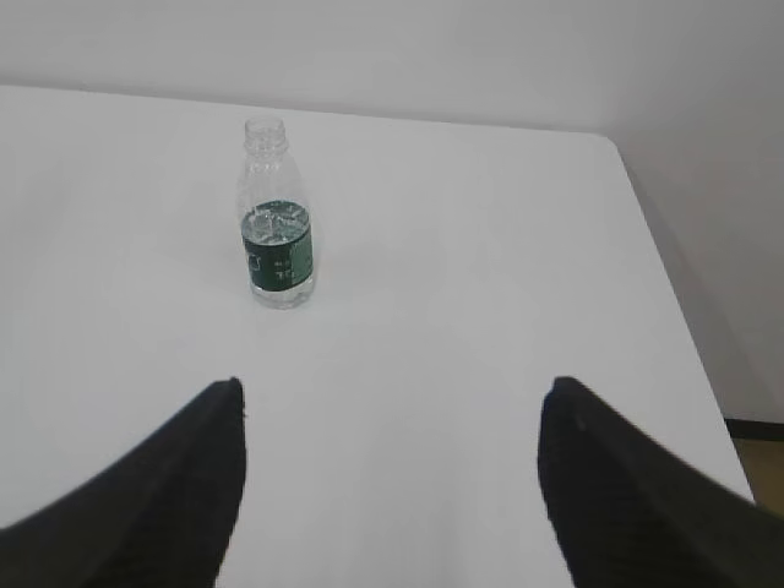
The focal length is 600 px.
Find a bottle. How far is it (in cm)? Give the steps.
Pixel: (273, 211)
Endpoints: (240, 218), (306, 207)
Span in pixels = √((306 - 240)² + (218 - 207)²) = 67 px
Real span ≈ 5.3 cm
Depth = focal length × real span / span in pixels = 600 × 5.3 / 67 = 47.5 cm
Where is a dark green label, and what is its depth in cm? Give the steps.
Pixel: (278, 268)
Endpoints: (249, 267), (311, 256)
Span in pixels = √((311 - 249)² + (267 - 256)²) = 63 px
Real span ≈ 5.2 cm
Depth = focal length × real span / span in pixels = 600 × 5.2 / 63 = 49.5 cm
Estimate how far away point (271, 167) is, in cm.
45.9
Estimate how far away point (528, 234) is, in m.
0.631
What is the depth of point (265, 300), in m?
0.525
